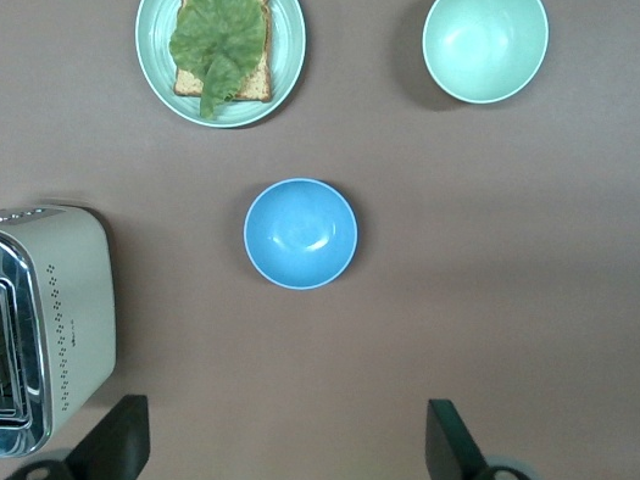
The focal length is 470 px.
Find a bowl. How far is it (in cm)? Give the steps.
Position in the image: (487, 24)
Edges: (423, 37), (547, 37)
Size in pixels = 547 - 423 = 124 px
Actual size ≈ 13.5 cm
Distance = focal length · actual size / size in pixels = 470 · 13.5 / 124 = 51.2 cm
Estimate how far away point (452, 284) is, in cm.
62.6
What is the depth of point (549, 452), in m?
0.673
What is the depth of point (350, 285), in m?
0.633
